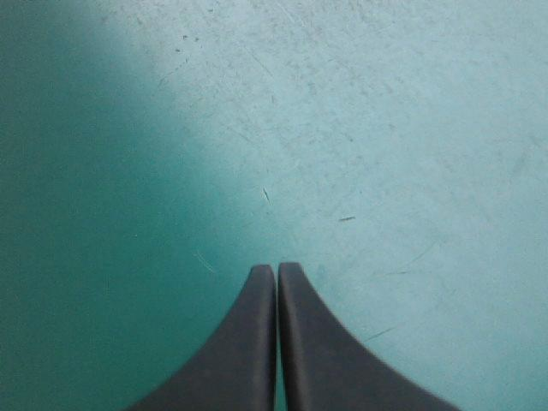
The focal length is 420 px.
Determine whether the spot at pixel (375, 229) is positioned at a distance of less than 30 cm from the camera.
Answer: yep
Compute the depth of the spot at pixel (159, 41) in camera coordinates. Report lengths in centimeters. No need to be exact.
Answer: roughly 33 cm
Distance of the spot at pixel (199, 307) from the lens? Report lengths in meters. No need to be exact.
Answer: roughly 0.24 m
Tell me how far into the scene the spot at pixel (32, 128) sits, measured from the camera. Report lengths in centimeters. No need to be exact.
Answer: roughly 32 cm
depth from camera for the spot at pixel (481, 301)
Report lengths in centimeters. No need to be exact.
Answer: roughly 21 cm
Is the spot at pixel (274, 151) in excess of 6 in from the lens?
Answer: yep
